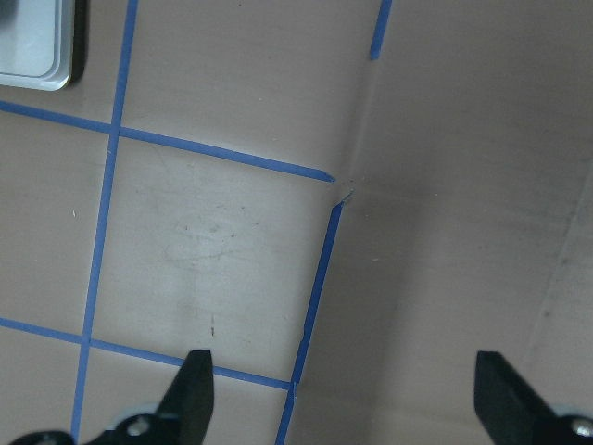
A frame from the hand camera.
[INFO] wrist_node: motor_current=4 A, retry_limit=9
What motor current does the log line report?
The log line reports a motor current of 4 A.
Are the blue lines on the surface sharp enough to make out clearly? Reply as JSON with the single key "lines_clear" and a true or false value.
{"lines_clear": true}
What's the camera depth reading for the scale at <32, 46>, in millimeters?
391
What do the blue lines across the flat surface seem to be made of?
Strips of adhesive tape
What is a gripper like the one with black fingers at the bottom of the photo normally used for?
It is normally used for grasping and holding objects.
